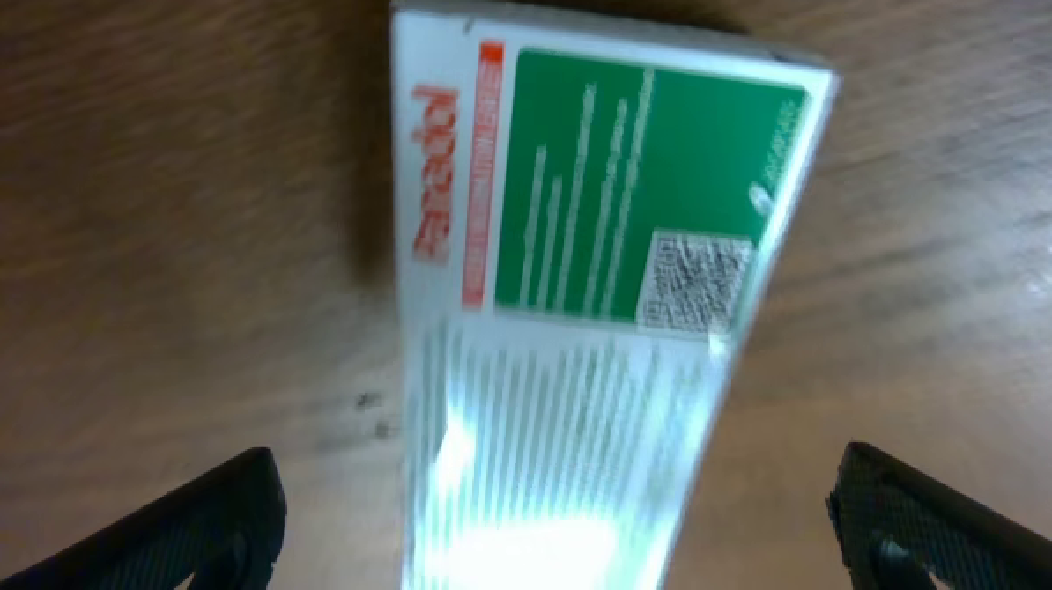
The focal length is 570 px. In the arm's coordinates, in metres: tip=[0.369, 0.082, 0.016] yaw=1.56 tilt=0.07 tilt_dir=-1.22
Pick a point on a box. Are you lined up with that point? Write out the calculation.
Box: pixel (607, 134)
Going straight down, the gripper lands at: (558, 477)
Error right in the image ≈ 0.005 m
Error up in the image ≈ 0.057 m
Image right, in the arm's axes = (cos(yaw), sin(yaw)) = (cos(1.56), sin(1.56)) = (0.011, 1.000)
Image up, in the arm's axes = (-sin(yaw), cos(yaw)) = (-1.000, 0.011)
Move = error right × image right + error up × image up = 0.005 × (0.011, 1.000) + 0.057 × (-1.000, 0.011) = (-0.057, 0.006) m
Goal = tip + move = (0.369, 0.082) + (-0.057, 0.006) = (0.312, 0.088) m
Length of the move = √((-0.057)² + 0.006²) = 0.057 m
Lined up (within 0.02 m)? 0.057 ≥ 0.02, so no
